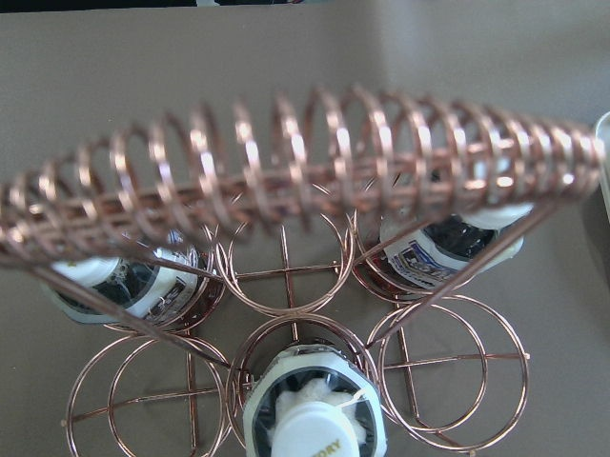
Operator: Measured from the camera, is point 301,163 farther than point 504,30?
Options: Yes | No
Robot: No
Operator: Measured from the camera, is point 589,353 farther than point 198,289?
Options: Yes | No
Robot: Yes
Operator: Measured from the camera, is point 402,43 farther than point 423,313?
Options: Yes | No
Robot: Yes
